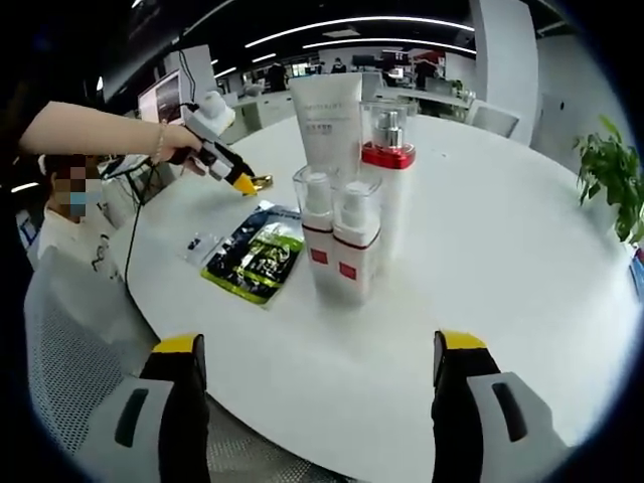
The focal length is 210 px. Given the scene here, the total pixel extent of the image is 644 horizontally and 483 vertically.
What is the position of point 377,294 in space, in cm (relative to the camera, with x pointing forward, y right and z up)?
(20.5, 6.0, -5.2)

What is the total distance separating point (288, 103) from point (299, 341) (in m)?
2.813

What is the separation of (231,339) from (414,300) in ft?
0.612

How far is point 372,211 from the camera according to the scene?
0.428ft

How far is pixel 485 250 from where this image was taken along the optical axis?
22.0cm

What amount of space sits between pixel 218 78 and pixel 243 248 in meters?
5.817

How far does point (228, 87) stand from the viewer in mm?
3833

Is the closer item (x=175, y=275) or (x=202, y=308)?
(x=202, y=308)

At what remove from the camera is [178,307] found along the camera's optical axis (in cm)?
21.8

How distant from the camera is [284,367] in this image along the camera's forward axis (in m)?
0.163

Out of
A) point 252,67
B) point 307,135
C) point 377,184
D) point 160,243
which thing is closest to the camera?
point 377,184

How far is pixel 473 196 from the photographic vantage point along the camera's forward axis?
1.001ft

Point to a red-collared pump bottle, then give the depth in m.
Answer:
(389,171), 0.143 m

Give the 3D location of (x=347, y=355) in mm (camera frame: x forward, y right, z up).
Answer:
(165, 25, -98)

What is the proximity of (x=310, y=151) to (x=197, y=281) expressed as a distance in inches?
8.35

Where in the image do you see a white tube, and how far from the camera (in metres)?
[326,121], 0.152 metres

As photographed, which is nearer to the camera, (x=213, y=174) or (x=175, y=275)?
(x=175, y=275)

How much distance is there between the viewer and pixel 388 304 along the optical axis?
0.195 metres

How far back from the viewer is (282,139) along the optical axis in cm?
63.8
